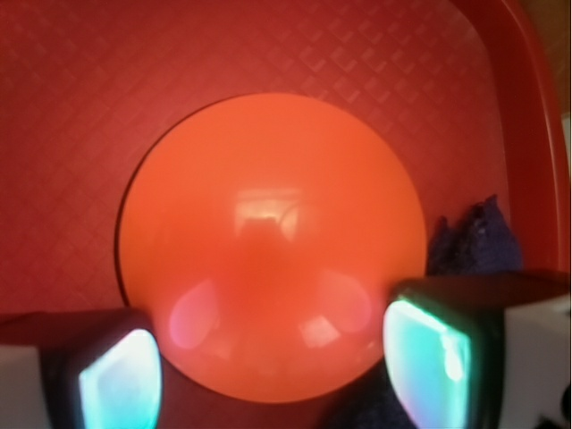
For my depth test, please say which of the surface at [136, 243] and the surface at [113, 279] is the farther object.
In this photo, of the surface at [136, 243] and the surface at [113, 279], the more distant one is the surface at [113, 279].
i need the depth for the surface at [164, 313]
In camera coordinates, the surface at [164, 313] has a depth of 2.5 in.
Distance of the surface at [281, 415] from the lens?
From the viewpoint of this photo, the surface at [281, 415] is 3.8 in away.
